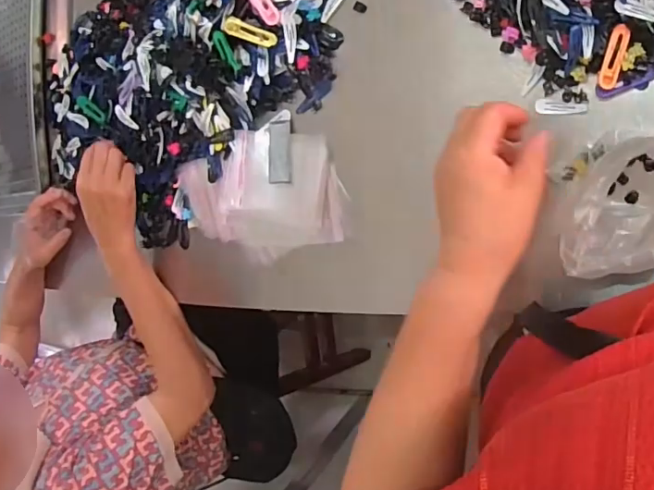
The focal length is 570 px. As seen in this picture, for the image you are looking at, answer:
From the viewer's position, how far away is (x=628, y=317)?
1.175 feet

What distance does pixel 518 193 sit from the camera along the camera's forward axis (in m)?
0.36

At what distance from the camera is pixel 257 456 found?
96.4 cm

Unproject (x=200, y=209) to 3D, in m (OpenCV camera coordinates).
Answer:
(-0.152, -0.037, 0.660)

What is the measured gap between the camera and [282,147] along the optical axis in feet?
1.95

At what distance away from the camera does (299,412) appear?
1472 mm

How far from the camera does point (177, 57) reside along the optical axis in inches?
24.46

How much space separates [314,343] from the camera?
4.508ft

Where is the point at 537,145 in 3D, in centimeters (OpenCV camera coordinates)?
(14.8, -7.1, 37.9)

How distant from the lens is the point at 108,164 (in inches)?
26.22

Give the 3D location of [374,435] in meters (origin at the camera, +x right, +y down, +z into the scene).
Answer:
(0.026, 0.134, 0.392)

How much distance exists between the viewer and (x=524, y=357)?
427mm
